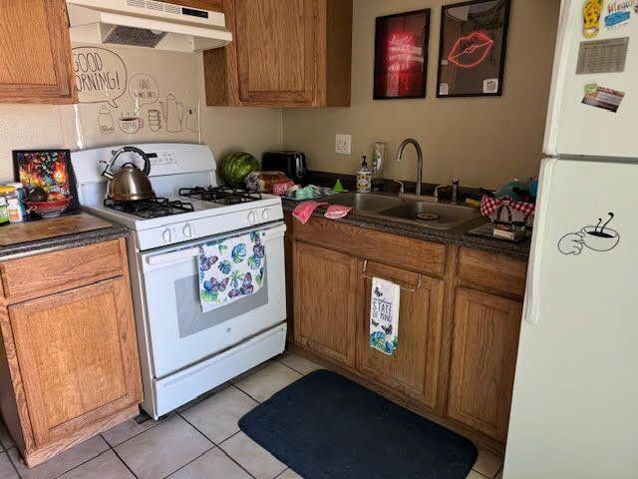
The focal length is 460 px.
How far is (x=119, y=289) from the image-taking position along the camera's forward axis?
191cm

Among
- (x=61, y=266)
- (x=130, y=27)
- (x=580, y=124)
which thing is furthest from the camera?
(x=130, y=27)

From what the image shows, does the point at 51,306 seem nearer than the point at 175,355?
Yes

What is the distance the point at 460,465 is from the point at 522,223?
0.97 m

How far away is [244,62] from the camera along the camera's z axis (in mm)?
2473

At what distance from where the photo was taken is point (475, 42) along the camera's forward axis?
7.07 ft

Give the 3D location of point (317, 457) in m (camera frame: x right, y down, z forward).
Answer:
(-0.01, 0.88, 1.87)

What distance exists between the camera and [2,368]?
178 centimetres

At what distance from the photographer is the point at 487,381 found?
1.79 m

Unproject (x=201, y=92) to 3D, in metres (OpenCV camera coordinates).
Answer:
(-0.67, -0.85, 2.67)

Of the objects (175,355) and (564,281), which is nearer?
(564,281)

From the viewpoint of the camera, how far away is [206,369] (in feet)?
7.11

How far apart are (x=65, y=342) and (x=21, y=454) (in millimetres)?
519

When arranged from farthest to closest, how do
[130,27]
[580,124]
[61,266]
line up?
1. [130,27]
2. [61,266]
3. [580,124]

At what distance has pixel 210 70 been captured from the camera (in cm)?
260

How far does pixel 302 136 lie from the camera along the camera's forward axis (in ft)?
9.88

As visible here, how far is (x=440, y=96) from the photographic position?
2.33 m

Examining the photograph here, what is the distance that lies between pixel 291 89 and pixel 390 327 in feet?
4.37

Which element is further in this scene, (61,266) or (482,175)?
(482,175)

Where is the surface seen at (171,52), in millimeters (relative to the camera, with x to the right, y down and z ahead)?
(-791, -1005, 2492)

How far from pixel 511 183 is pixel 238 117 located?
1655 mm

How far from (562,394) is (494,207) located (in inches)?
31.0

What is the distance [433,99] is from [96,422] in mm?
2162
